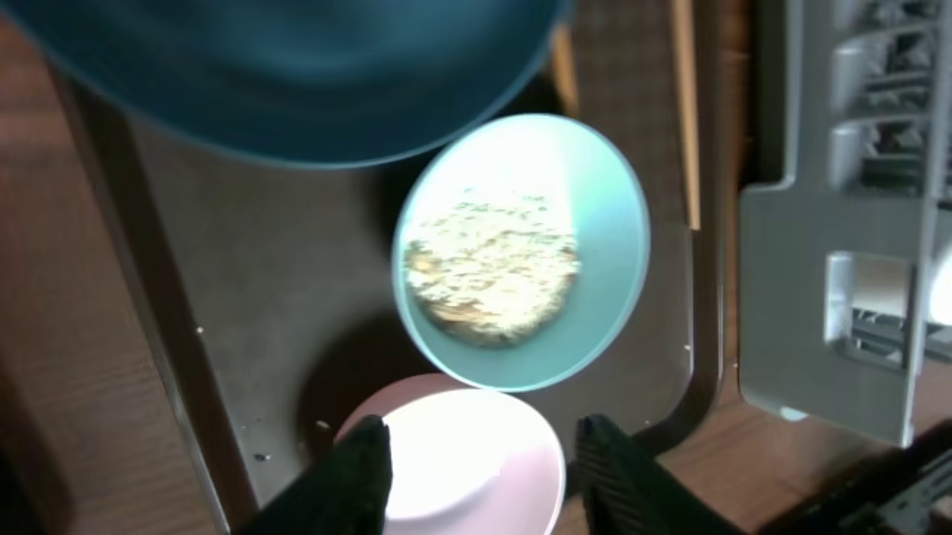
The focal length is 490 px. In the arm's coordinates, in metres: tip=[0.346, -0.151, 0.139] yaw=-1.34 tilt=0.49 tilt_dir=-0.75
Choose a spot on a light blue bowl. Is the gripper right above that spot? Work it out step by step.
Light blue bowl: at (543, 146)
Where the gripper would land: (353, 285)
Error right in the picture ~ 0.082 m
Error up in the picture ~ 0.064 m
Picture right, in the arm's axes = (cos(yaw), sin(yaw)) = (cos(-1.34), sin(-1.34)) = (0.229, -0.973)
Picture up, in the arm's axes = (-sin(yaw), cos(yaw)) = (0.973, 0.229)
Move = error right * picture right + error up * picture up = 0.082 * (0.229, -0.973) + 0.064 * (0.973, 0.229) = (0.081, -0.065) m
New position = tip + move = (0.346, -0.151) + (0.081, -0.065) = (0.427, -0.216) m
Distance to move = sqrt(0.081**2 + (-0.065)**2) = 0.104 m
Lined up (within 0.02 m)? 0.104 >= 0.02, so no
